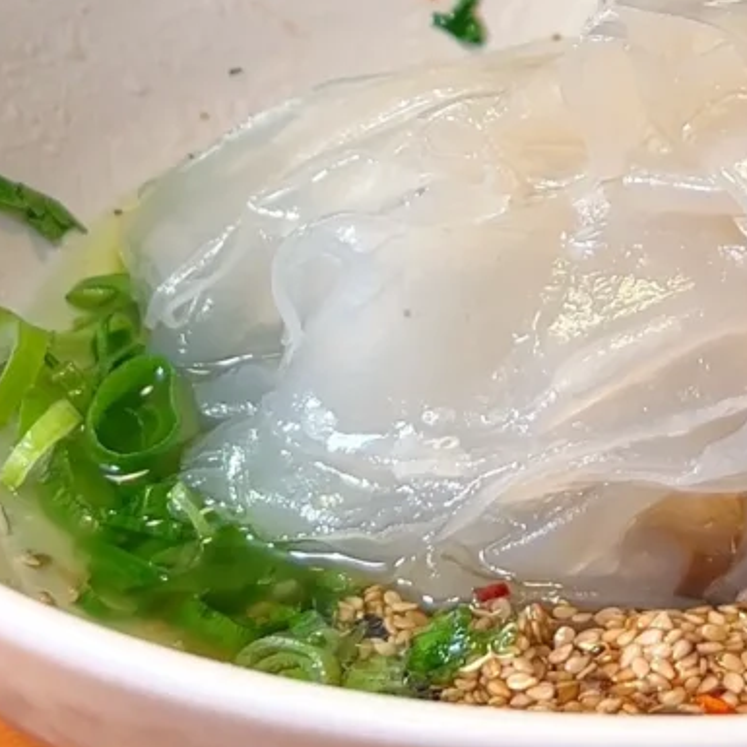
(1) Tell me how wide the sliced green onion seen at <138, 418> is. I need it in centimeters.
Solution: Somewhere near 1.0cm.
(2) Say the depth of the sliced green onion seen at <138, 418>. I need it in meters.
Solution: Its depth is about 0.300m.
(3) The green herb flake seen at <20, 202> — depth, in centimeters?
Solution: Roughly 32.1cm from the viewpoint.
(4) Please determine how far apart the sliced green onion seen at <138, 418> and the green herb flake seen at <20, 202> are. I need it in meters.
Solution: Just about 0.034m.
